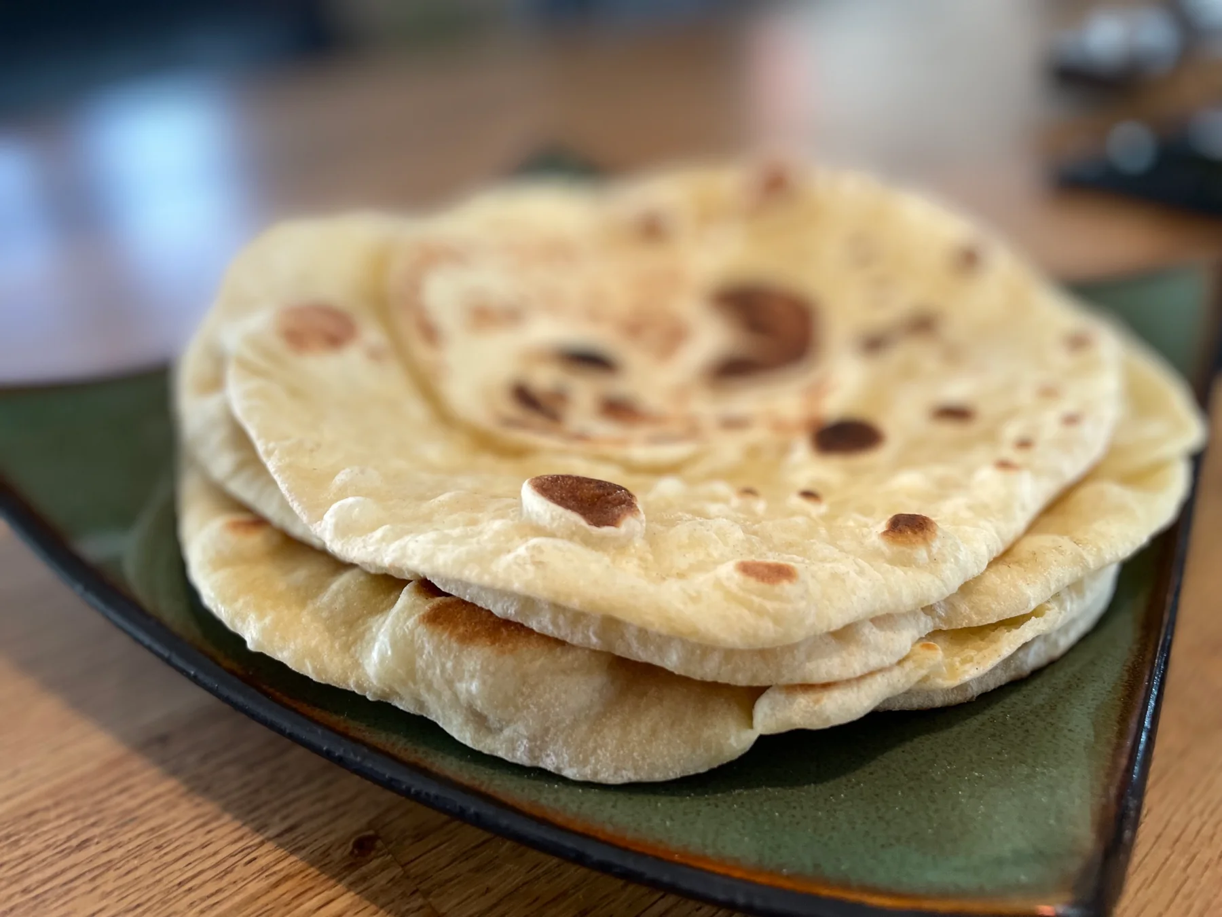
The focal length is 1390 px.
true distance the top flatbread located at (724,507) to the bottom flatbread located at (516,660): 6.0 cm
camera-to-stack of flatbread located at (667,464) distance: 30.5 cm
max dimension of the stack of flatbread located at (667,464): 21.0 cm
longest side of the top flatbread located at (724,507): 18.5 cm
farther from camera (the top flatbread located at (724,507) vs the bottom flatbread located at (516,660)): the top flatbread
